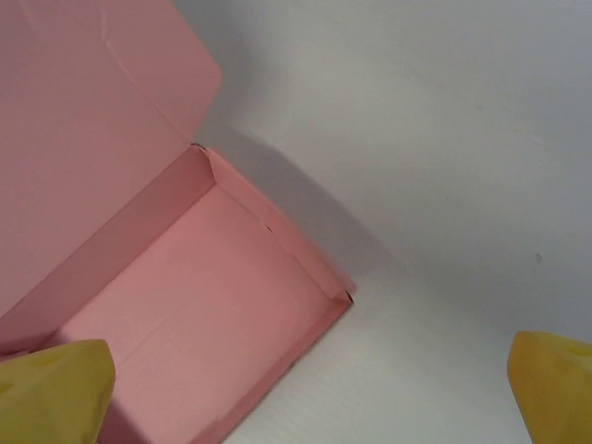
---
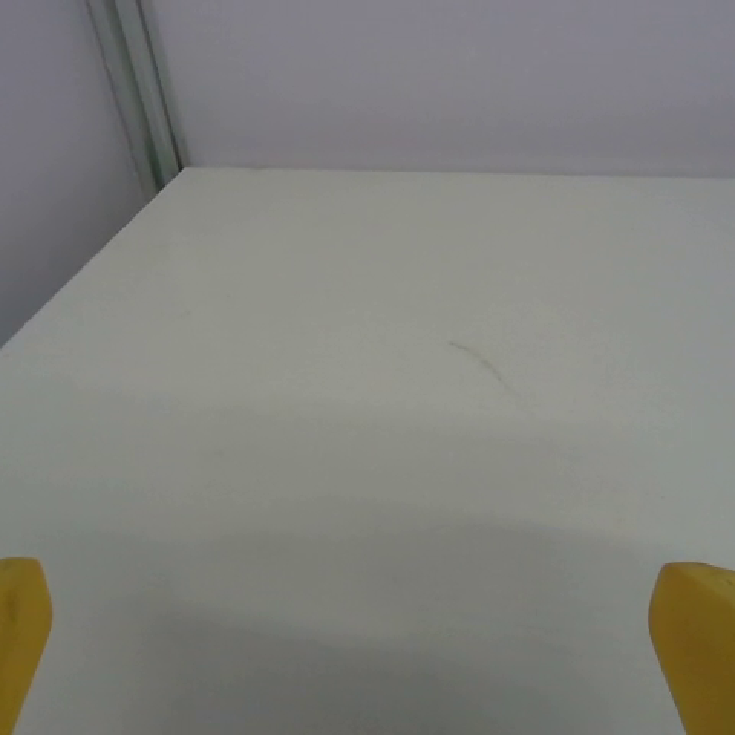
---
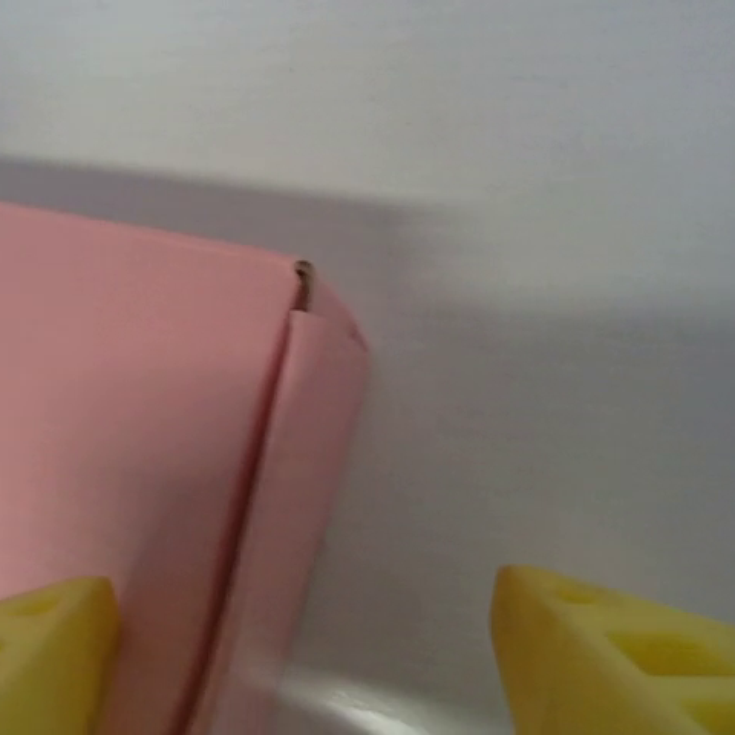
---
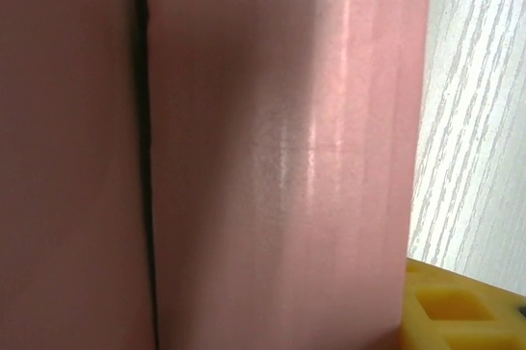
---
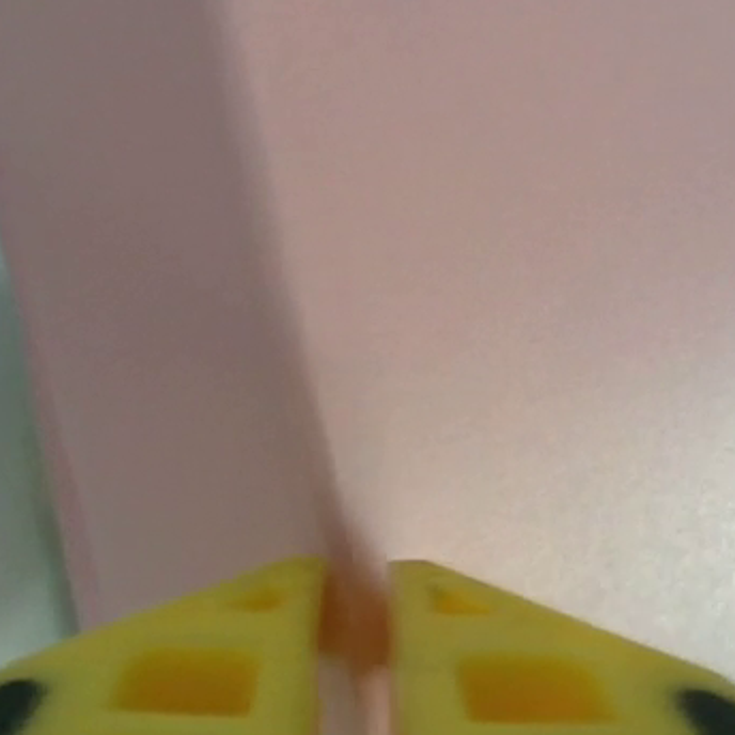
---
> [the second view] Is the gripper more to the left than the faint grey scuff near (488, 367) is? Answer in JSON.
{"answer": true}
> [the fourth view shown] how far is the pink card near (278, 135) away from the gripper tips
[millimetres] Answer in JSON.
{"answer_mm": 51}
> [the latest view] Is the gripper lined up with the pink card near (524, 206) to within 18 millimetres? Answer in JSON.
{"answer": false}
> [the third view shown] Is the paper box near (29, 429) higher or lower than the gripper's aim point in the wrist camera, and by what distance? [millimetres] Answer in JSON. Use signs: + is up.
{"up_mm": 18}
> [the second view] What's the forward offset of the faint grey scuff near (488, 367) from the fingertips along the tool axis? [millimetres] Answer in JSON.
{"answer_mm": 170}
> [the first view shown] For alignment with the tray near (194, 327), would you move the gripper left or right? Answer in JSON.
{"answer": "left"}
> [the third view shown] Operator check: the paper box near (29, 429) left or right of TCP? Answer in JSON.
{"answer": "left"}
